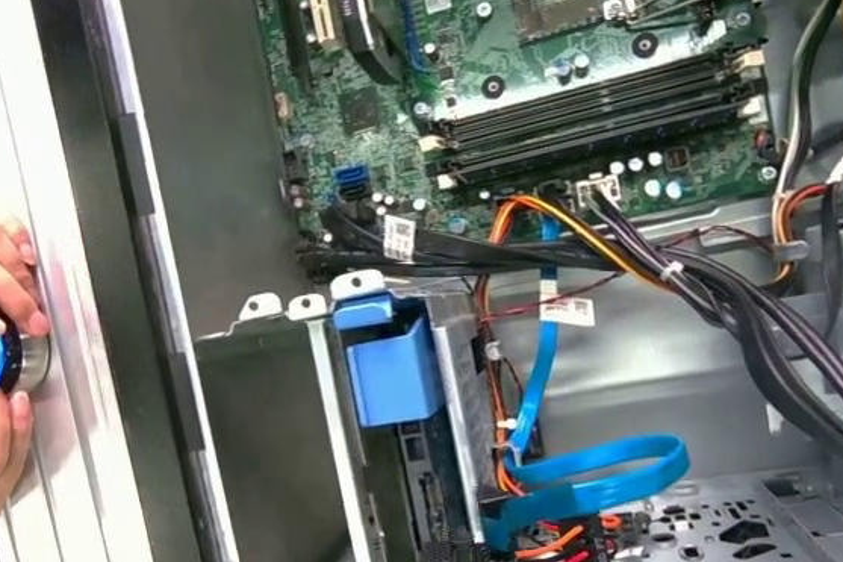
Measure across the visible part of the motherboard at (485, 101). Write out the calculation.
Physical span ≈ 24.6 cm
Edges: (275, 104), (766, 99)
Apparent span = √((766 - 275)² + (104 - 99)²) = 491 px
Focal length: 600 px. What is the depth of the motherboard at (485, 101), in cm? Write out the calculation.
Depth = focal length × physical span / apparent span = 600 × 24.6 / 491 = 30.1 cm
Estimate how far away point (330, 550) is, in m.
0.300
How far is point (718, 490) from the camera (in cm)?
31.6
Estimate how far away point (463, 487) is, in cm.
19.5
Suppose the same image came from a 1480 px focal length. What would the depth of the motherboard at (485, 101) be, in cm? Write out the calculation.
Depth = focal length × physical span / apparent span = 1480 × 24.6 / 491 = 74.2 cm
